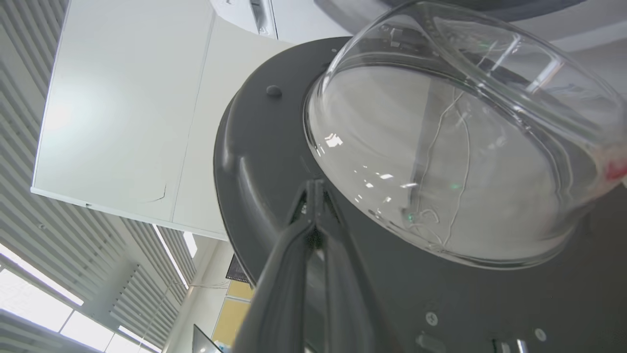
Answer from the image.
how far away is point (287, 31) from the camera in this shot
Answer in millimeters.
460
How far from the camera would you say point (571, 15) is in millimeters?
300
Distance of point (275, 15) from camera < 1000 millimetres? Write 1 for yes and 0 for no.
1
